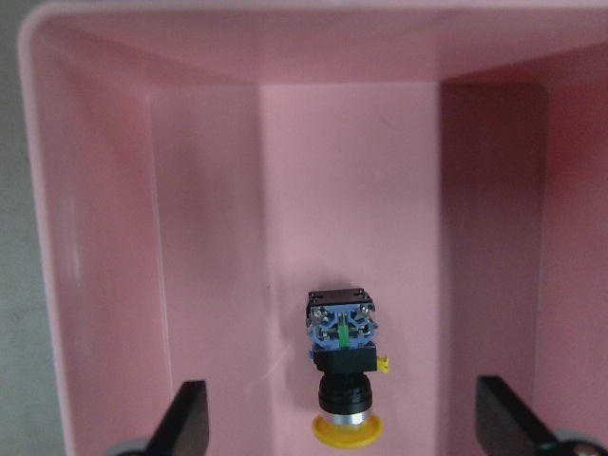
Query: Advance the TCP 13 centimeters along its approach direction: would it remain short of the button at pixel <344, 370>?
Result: No
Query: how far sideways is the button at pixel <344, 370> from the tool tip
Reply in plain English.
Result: To line the gripper up with the button at pixel <344, 370>, it needs to move 0.7 centimeters to the right.
